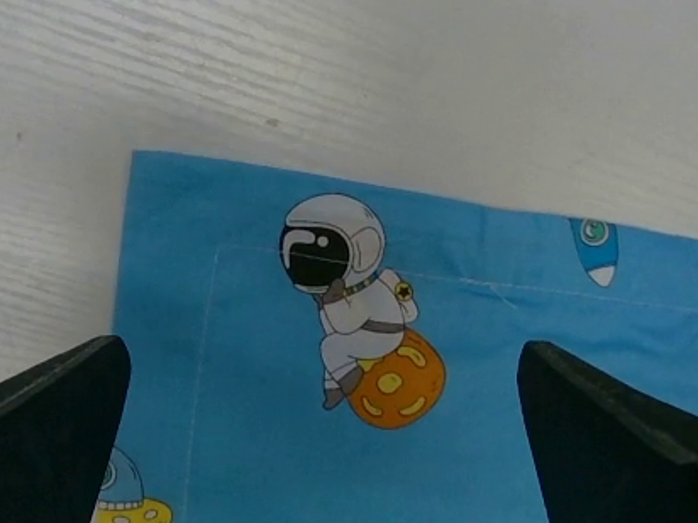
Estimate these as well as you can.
Lateral offset, tool tip to the placemat located at 490,437? Round it. Write numbers in words. Right: six centimetres
Compute the distance along the gripper's forward axis from the finger tips to the placemat located at 490,437. Round it. Write numbers in words. Three centimetres
